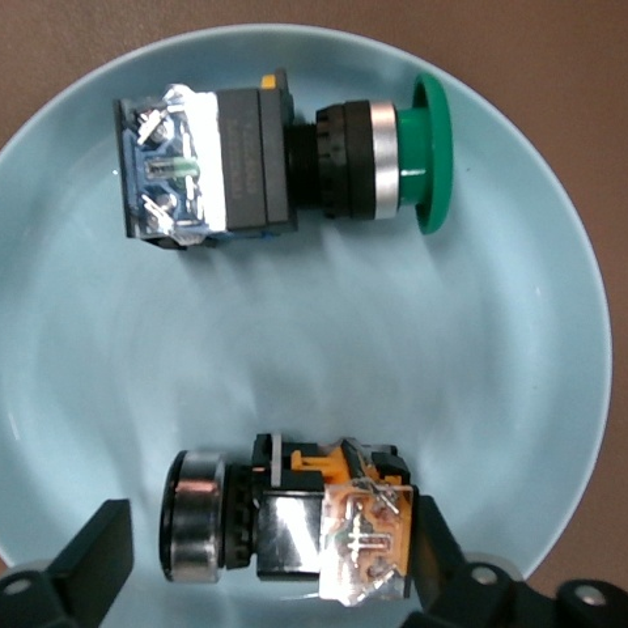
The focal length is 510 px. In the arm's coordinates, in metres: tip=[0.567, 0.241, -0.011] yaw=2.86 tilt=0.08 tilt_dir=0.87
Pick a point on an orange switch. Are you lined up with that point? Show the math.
Orange switch: pixel (288, 525)
Going straight down, the gripper lands at: (271, 511)
Offset right in the picture: about 0.008 m
Offset up in the picture: about 0.013 m, after correcting for the viewing angle (in raw pixels, the point is below the landing spot)
Picture right, in the arm's axes = (cos(yaw), sin(yaw)) = (cos(2.86), sin(2.86)) = (-0.961, 0.278)
Picture up, in the arm's axes = (-sin(yaw), cos(yaw)) = (-0.278, -0.961)
Move = offset right * picture right + offset up * picture up = 0.008 * (-0.961, 0.278) + 0.013 * (-0.278, -0.961) = (-0.011, -0.010) m
Target = tip + move = (0.567, 0.241) + (-0.011, -0.010) = (0.556, 0.231) m
Length of the move = sqrt((-0.011)^2 + (-0.010)^2) = 0.015 m
Lined up (within 0.02 m)? 0.015 < 0.02, so yes
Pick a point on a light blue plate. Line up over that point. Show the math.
Light blue plate: pixel (39, 355)
Going straight down, the gripper lands at: (271, 511)
Offset right in the picture: about -0.068 m
Offset up in the picture: about 0.053 m
Picture right, in the arm's axes = (cos(yaw), sin(yaw)) = (cos(2.86), sin(2.86)) = (-0.961, 0.278)
Picture up, in the arm's axes = (-sin(yaw), cos(yaw)) = (-0.278, -0.961)
Move = offset right * picture right + offset up * picture up = -0.068 * (-0.961, 0.278) + 0.053 * (-0.278, -0.961) = (0.051, -0.070) m
Target = tip + move = (0.567, 0.241) + (0.051, -0.070) = (0.618, 0.171) m
Length of the move = sqrt(0.051^2 + (-0.070)^2) = 0.087 m
Already lined up (within 0.02 m)? 0.087 >= 0.02, so no
